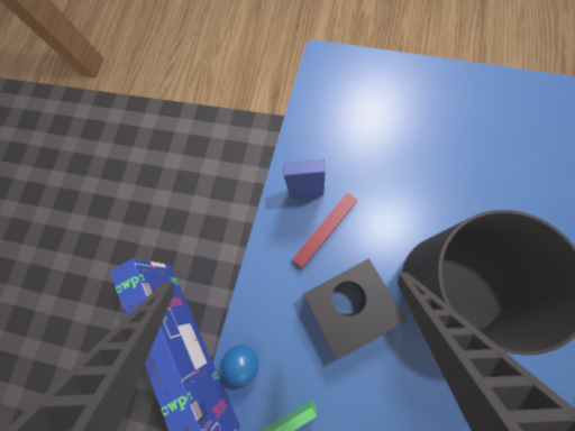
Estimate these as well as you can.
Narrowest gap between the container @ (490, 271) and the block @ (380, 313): 2 cm
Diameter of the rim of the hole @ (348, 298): 4 cm
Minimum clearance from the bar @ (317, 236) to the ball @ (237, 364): 10 cm
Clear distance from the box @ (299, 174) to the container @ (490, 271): 12 cm
